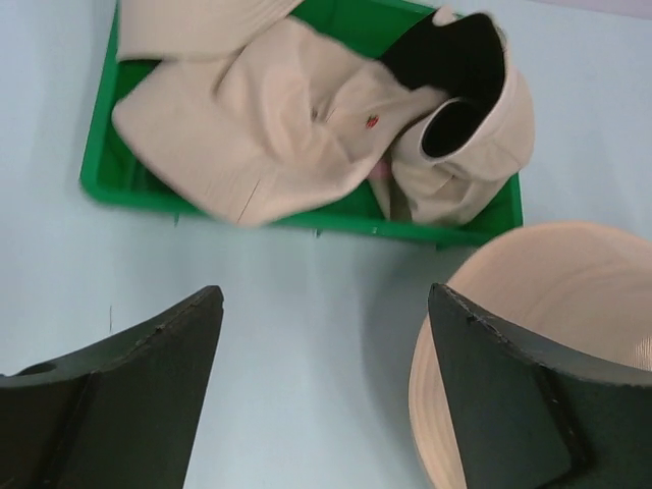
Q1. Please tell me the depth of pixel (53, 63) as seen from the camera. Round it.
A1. about 0.36 m

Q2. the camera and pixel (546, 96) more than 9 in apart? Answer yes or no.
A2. yes

